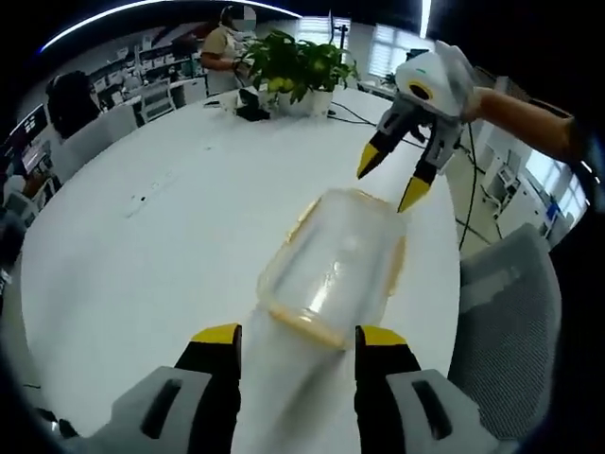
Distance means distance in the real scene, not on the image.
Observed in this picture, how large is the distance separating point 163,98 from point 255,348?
10.484ft

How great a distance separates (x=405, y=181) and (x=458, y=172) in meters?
3.295

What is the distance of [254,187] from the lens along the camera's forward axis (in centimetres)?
34.3

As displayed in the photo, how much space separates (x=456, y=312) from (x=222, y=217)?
0.395 meters

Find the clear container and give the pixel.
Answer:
(333, 267)

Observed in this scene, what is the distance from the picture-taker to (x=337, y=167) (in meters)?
0.415

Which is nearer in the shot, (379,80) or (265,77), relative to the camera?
(265,77)

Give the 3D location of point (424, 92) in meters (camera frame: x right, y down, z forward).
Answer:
(0.122, -0.137, 0.129)

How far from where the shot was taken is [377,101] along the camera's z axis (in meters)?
1.126

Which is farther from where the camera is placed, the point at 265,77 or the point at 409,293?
the point at 265,77

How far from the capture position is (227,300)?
0.696ft

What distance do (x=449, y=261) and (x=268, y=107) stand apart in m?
0.723

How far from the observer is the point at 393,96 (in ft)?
6.923

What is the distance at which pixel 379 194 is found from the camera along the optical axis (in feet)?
1.218

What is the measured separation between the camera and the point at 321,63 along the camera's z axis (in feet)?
1.476

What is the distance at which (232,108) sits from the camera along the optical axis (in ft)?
1.882

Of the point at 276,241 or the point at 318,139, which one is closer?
the point at 276,241

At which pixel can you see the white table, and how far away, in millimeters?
[142, 236], 250 millimeters

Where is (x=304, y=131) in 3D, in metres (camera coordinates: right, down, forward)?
(0.015, -0.294, 0.528)
